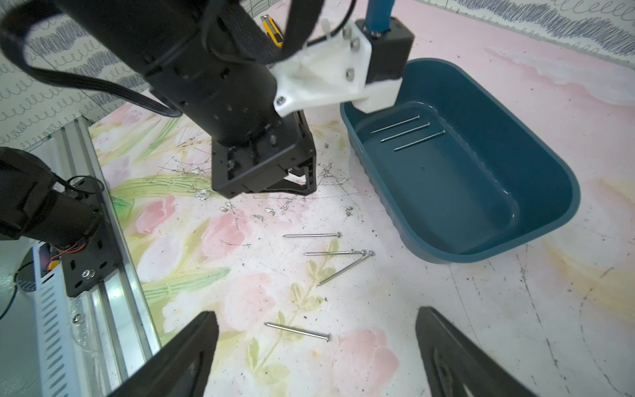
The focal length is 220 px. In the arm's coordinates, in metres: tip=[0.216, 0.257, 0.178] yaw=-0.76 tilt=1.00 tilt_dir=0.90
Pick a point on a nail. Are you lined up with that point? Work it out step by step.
Nail: pixel (270, 324)
Where the gripper would land if lowered vertically: (336, 329)
Offset right in the image ≈ -0.074 m
Offset up in the image ≈ 0.004 m
Image right, in the arm's axes = (cos(yaw), sin(yaw)) = (cos(-0.76), sin(-0.76)) = (0.725, -0.689)
Image up, in the arm's axes = (-sin(yaw), cos(yaw)) = (0.689, 0.725)
Move = offset right × image right + offset up × image up = -0.074 × (0.725, -0.689) + 0.004 × (0.689, 0.725) = (-0.051, 0.054) m
Goal = tip + move = (0.216, 0.257) + (-0.051, 0.054) = (0.165, 0.311) m
Length of the move = √((-0.051)² + 0.054²) = 0.074 m
Lined up (within 0.02 m)? 0.074 ≥ 0.02, so no
